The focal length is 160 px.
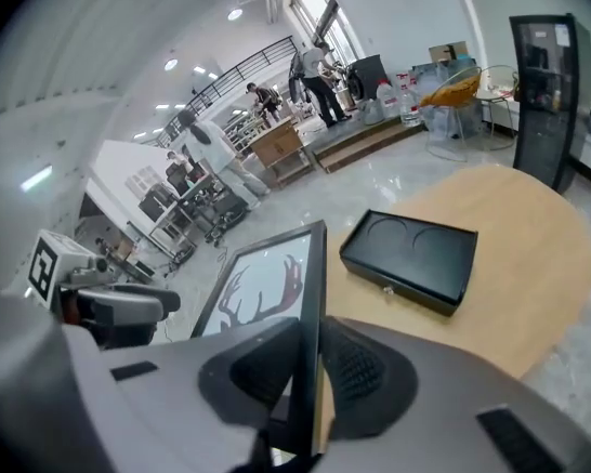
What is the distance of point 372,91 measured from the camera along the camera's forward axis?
1918 millimetres

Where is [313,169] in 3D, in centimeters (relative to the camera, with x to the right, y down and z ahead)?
(24.7, -96.5, 222.4)

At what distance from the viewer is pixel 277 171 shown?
7.649ft

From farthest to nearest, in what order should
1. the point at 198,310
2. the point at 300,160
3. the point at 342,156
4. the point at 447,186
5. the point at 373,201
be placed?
the point at 300,160 > the point at 342,156 > the point at 198,310 > the point at 373,201 > the point at 447,186

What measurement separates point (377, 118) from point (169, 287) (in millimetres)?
4082

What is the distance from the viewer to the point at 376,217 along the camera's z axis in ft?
1.152

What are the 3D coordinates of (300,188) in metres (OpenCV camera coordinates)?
(0.057, -0.599, 1.997)

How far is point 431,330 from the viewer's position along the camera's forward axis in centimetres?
20.3

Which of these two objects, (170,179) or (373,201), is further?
(170,179)

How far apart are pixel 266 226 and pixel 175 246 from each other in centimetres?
221.4

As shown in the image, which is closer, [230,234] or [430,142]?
[430,142]

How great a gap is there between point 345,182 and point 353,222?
62.0cm

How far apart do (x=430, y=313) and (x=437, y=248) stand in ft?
0.395

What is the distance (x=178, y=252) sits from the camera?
8.883ft

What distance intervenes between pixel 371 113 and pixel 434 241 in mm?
2459

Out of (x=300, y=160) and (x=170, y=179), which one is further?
(x=170, y=179)

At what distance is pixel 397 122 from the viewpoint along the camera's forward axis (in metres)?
1.730

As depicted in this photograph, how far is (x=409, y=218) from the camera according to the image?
0.294 meters

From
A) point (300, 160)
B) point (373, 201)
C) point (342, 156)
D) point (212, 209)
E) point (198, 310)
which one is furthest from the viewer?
point (212, 209)

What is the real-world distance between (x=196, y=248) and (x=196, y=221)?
1.873 ft

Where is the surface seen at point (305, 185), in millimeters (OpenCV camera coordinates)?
(124, -638, 1982)

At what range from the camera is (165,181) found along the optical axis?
9.860 feet

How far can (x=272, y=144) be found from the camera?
1.880 m
